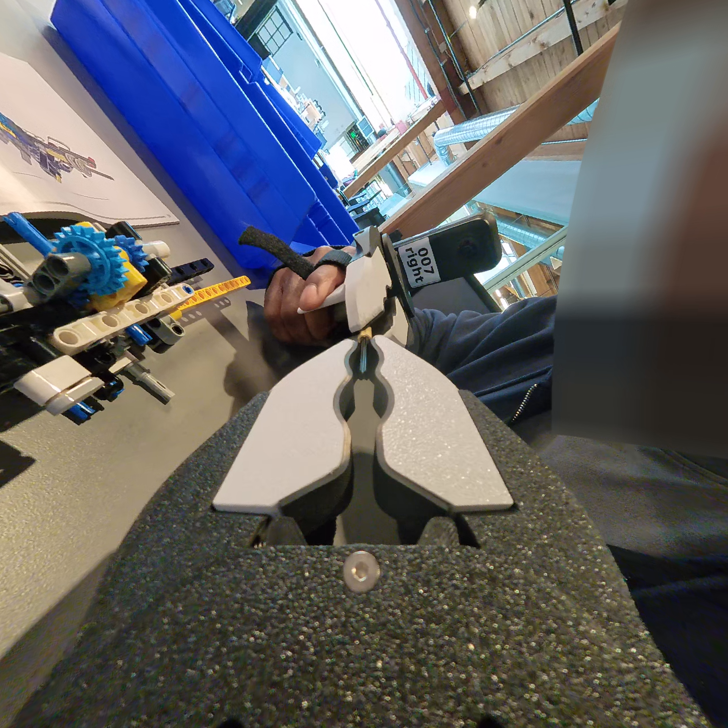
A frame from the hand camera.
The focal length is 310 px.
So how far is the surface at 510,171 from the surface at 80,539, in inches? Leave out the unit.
225.3
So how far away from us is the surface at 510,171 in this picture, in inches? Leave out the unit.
176.9
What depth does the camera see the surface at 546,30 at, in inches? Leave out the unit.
115.8
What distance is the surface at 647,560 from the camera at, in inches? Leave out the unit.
7.0
